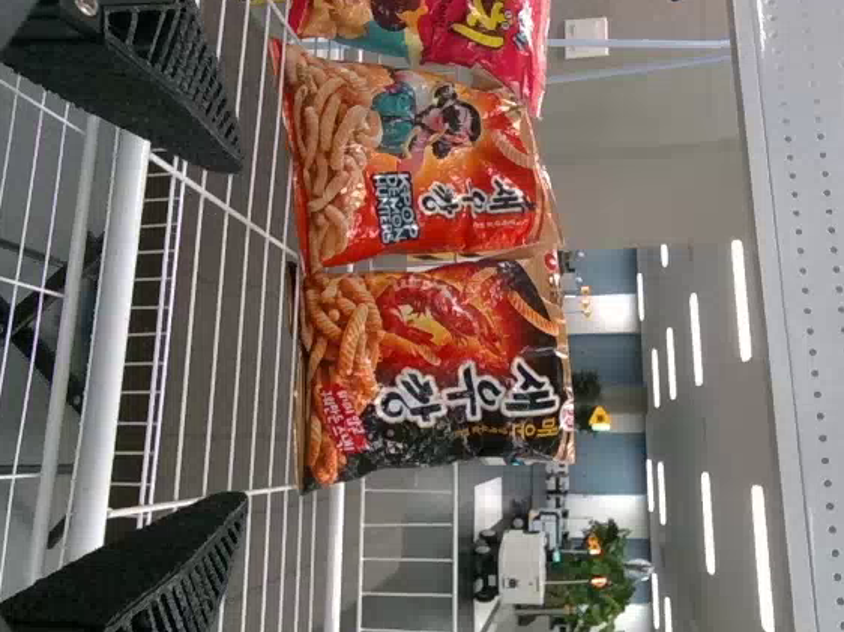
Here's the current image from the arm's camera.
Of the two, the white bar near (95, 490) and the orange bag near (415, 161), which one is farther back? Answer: orange bag
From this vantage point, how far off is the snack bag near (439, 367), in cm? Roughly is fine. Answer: 42
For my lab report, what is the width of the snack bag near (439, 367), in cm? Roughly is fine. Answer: 19
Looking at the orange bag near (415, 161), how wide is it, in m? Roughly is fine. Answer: 0.19
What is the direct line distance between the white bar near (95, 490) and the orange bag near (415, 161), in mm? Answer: 299
